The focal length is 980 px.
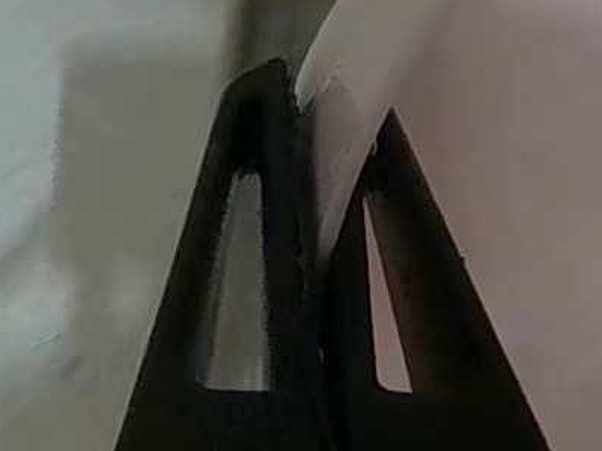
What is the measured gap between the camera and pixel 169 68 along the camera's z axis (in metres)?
0.273

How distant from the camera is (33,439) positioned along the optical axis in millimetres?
258

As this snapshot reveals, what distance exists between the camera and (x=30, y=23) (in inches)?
10.44

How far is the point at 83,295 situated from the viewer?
0.862ft

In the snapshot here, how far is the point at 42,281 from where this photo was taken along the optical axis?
0.853ft

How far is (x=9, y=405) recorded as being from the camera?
0.256 m

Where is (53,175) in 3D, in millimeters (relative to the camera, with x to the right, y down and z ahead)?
(-68, -14, 264)

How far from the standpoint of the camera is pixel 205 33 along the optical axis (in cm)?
27.5

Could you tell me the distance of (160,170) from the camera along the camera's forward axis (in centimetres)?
27.1

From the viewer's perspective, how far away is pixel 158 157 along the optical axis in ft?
0.890
